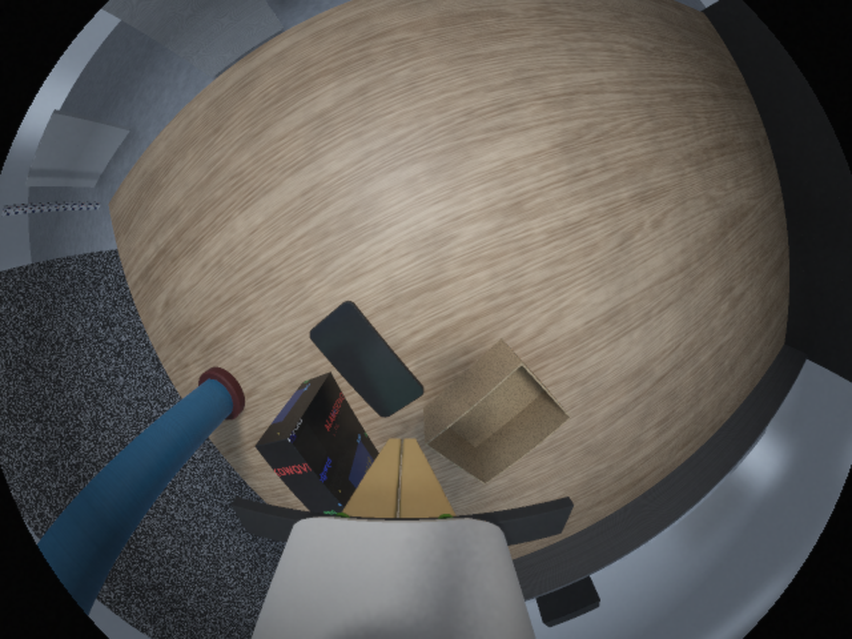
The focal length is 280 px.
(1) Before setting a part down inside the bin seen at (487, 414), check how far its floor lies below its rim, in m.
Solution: 0.077
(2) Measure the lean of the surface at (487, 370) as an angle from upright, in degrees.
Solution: 0
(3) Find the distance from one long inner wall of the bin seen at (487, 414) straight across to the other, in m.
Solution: 0.108
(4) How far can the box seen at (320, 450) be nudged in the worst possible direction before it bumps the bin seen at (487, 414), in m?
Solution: 0.095
